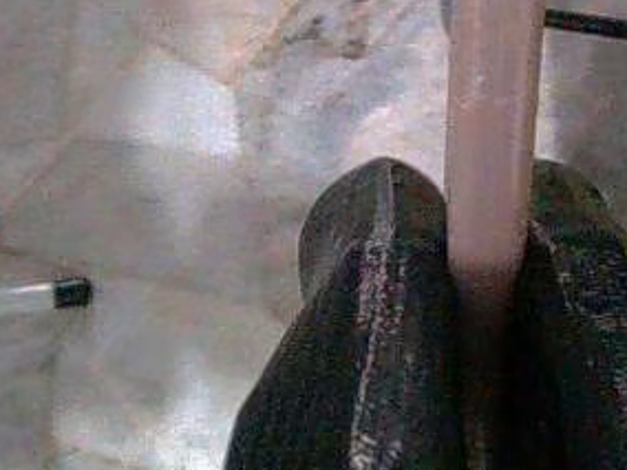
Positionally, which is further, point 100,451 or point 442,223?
point 100,451

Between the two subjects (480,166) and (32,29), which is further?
(32,29)

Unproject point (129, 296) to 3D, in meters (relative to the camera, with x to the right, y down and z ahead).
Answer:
(-0.157, 0.051, 0.794)

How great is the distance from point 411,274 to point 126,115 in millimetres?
784

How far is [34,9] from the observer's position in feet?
2.831

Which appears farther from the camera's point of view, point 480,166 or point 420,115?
point 420,115

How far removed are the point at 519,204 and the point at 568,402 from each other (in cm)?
1.7

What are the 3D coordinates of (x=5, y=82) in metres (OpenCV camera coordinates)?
(-0.288, -0.145, 0.856)

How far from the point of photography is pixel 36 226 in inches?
32.44

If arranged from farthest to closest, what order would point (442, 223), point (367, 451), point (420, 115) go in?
point (420, 115) > point (442, 223) > point (367, 451)

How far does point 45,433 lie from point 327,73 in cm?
38.8

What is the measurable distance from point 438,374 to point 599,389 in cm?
1.1

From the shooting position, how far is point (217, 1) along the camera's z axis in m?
0.829

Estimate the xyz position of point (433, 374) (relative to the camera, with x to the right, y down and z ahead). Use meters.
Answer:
(0.008, 0.009, 0.062)

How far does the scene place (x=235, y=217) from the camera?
78.8 centimetres

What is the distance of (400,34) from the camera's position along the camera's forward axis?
2.596 feet

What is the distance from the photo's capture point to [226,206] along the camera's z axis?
2.595 ft

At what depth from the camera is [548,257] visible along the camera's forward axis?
0.070m

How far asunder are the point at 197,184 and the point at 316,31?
175 mm

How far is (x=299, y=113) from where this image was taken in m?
0.794

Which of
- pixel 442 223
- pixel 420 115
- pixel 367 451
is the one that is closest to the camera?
pixel 367 451

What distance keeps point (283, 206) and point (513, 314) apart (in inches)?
28.00

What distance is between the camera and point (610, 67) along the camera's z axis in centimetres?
75.3
